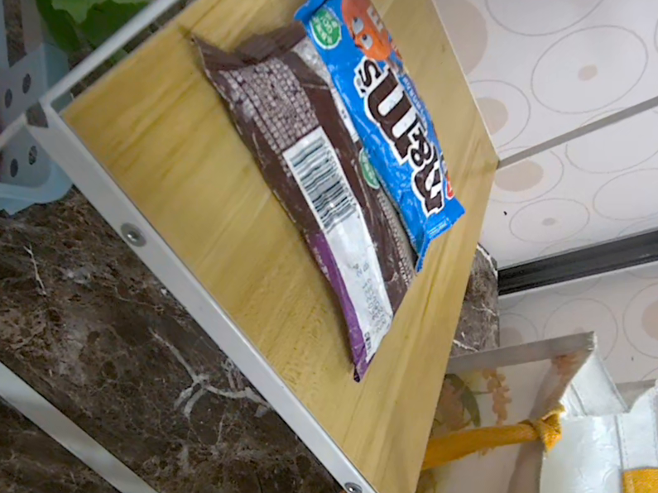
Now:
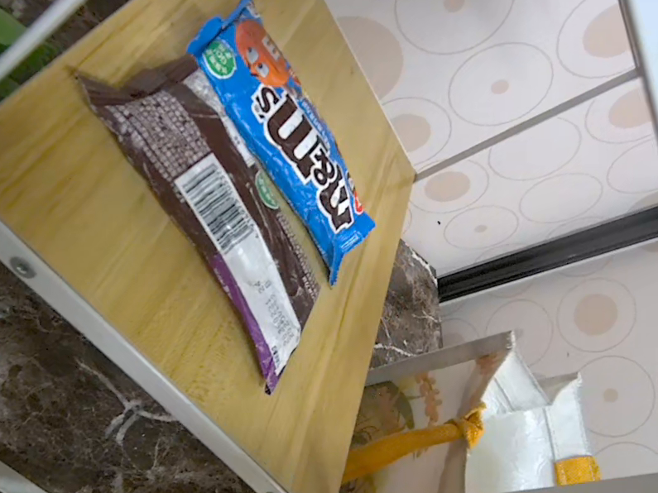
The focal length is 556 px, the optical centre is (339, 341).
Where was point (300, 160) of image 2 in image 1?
[398, 138]
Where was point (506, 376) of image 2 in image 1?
[582, 379]
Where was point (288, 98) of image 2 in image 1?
[389, 72]
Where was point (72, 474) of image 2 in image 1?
[142, 443]
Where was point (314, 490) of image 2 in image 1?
[394, 484]
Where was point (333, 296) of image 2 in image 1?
[418, 284]
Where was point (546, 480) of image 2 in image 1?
[613, 489]
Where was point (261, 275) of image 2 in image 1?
[359, 258]
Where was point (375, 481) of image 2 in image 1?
[435, 477]
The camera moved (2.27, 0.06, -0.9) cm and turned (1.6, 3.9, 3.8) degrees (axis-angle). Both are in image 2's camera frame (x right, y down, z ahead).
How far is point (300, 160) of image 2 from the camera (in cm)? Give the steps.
Match in image 1: (398, 138)
Lens distortion: small, but non-square pixels can throw off triangulation
Depth by eye ~ 26.9 cm
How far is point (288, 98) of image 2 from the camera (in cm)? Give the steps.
Match in image 1: (389, 72)
Lens distortion: small, but non-square pixels can throw off triangulation
Depth by eye ~ 26.8 cm
